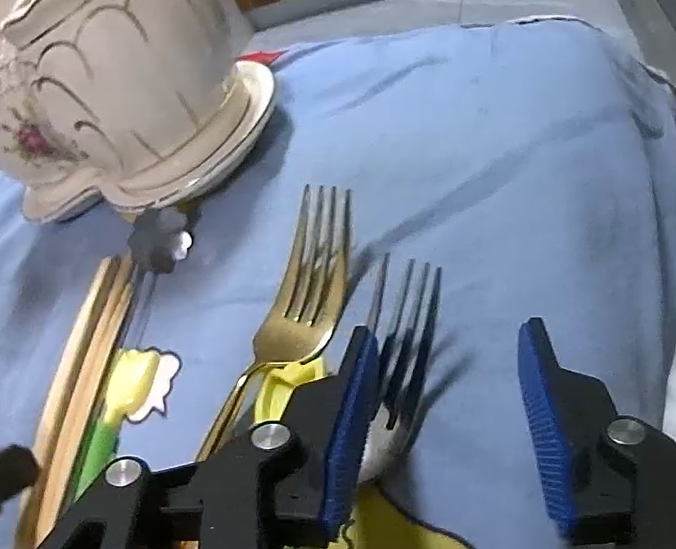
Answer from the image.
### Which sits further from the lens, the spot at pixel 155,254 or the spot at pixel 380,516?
The spot at pixel 155,254.

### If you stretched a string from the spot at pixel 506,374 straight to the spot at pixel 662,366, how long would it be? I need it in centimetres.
5.7 cm.

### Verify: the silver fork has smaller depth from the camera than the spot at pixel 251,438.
No.

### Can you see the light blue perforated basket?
No.

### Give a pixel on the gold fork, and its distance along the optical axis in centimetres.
304,298, 16.2 cm

